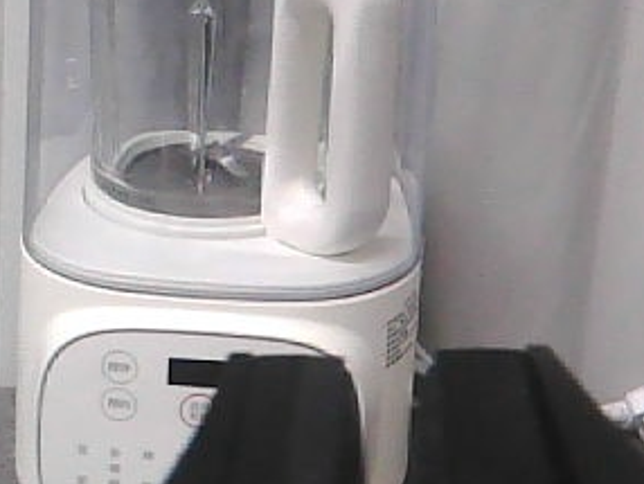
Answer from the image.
Estimate the distance between the camera and the point at [352, 444]. 3.8 in
Which of the two, the point at [514, 431] or the point at [251, 97], is further from the camera? the point at [251, 97]
How far apart, point to point, are the point at [275, 178] and the point at [352, 444]? 17.6 in
Find how much deeper the point at [275, 178] is than the point at [185, 462] in this image. 17.5 in
How far away from the viewer does the point at [350, 151] sit? 19.7 in
What distance separates the point at [10, 424] from the camera? 27.5 in
